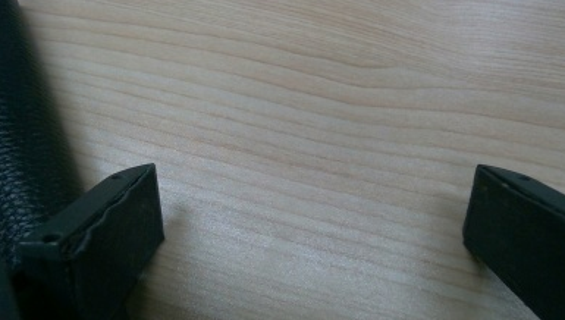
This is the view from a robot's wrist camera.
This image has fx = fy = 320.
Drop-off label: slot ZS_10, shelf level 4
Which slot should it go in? It should go in slot ZS_10.
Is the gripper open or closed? The gripper is open, with its two fingers well apart.
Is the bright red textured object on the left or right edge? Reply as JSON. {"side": "left", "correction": "The textured object is black, not bright red."}
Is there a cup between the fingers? No, there is only bare wood-grain surface between them.
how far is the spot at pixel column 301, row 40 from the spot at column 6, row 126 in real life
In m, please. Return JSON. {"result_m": 0.105}
